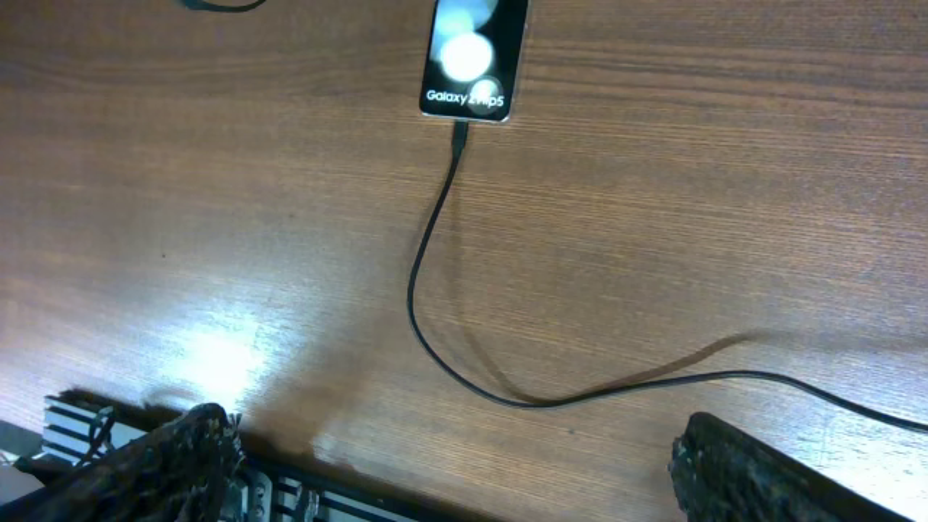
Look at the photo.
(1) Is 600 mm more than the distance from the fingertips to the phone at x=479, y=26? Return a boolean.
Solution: true
